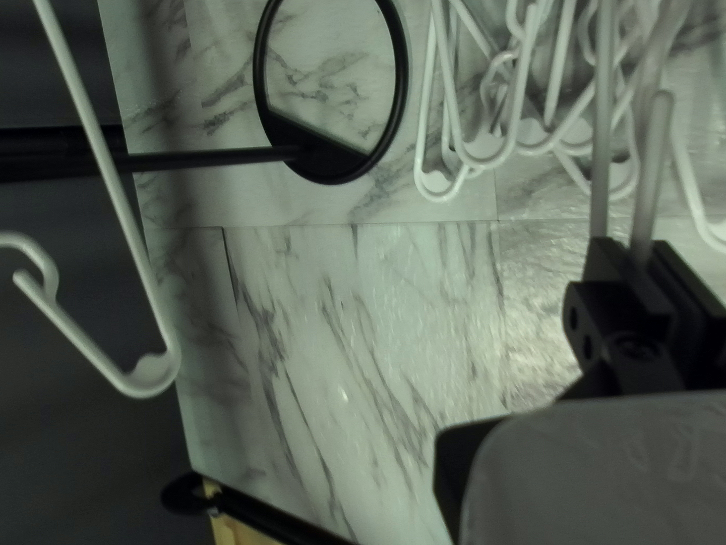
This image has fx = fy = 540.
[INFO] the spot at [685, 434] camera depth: 0.074 m
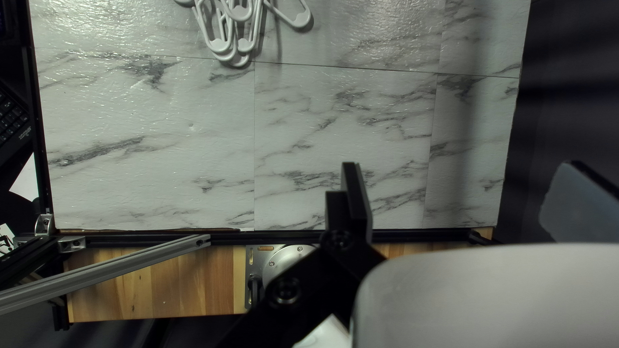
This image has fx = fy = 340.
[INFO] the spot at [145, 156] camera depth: 0.542 m
